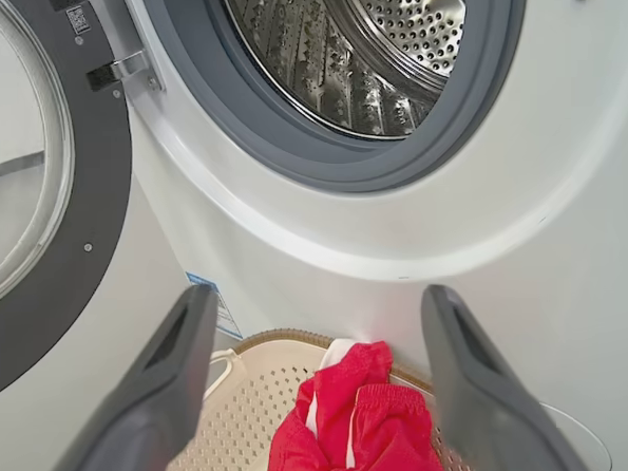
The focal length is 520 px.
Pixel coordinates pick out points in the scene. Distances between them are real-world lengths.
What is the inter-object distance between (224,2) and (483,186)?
31.7 centimetres

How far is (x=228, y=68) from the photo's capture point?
0.508 m

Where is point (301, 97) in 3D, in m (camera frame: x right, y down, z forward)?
(-0.014, -0.148, 0.549)

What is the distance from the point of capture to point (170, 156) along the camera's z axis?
563 millimetres

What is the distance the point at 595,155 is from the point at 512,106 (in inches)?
2.27

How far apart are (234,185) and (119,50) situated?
6.91 inches

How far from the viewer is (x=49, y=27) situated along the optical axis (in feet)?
1.458

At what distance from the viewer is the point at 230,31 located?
20.18 inches

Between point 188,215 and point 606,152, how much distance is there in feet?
1.512

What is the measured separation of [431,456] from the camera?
398mm

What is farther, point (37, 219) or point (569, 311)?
point (37, 219)

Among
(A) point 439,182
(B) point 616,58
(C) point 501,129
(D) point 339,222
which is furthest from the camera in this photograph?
(D) point 339,222

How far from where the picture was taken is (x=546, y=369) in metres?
0.404

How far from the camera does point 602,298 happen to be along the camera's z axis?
1.107ft

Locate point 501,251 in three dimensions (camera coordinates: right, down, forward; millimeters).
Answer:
(131, 11, 366)

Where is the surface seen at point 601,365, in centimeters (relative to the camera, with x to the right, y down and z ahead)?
(20.2, 9.2, 37.0)

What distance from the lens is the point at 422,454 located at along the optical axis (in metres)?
0.398

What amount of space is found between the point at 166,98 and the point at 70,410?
509mm

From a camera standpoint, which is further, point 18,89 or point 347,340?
point 347,340

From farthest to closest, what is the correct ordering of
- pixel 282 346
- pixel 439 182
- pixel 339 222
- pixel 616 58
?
pixel 282 346 > pixel 339 222 > pixel 439 182 > pixel 616 58

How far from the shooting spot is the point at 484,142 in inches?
13.64

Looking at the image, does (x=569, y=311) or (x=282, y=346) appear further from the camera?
(x=282, y=346)

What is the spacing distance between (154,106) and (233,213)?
0.146 m
